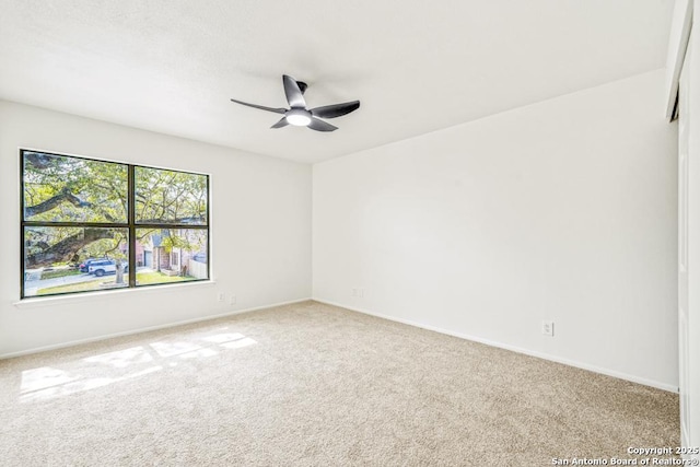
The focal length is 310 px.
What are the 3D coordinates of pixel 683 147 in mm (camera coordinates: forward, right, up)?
(1671, 1783, 463)

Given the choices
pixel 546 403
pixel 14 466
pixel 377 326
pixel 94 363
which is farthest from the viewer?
pixel 377 326

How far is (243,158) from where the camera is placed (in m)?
4.55

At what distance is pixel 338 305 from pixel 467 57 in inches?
148

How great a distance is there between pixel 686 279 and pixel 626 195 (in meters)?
1.14

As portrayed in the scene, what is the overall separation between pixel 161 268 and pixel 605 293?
4.68 metres

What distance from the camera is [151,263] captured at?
386 centimetres

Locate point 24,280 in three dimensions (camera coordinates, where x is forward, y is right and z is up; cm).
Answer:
(305, -318, -46)

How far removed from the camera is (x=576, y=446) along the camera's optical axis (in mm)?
1721

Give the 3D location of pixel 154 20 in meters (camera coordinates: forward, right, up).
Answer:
(1.79, -1.12, 1.22)

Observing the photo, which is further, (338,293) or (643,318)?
(338,293)

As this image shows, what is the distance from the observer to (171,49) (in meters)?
2.06

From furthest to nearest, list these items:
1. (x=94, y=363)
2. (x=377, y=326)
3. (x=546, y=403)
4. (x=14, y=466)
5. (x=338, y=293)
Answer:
(x=338, y=293) → (x=377, y=326) → (x=94, y=363) → (x=546, y=403) → (x=14, y=466)

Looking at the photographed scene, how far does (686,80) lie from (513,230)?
5.44 ft

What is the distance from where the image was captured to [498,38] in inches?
77.4

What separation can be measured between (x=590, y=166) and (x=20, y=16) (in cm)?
402

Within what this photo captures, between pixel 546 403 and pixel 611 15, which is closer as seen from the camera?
pixel 611 15

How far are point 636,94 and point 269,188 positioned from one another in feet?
14.0

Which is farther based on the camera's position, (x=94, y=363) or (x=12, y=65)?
(x=94, y=363)

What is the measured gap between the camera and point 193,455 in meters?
1.67

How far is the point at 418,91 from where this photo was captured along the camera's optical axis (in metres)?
2.69

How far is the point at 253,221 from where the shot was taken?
184 inches

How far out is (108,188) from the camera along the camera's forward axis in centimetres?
352
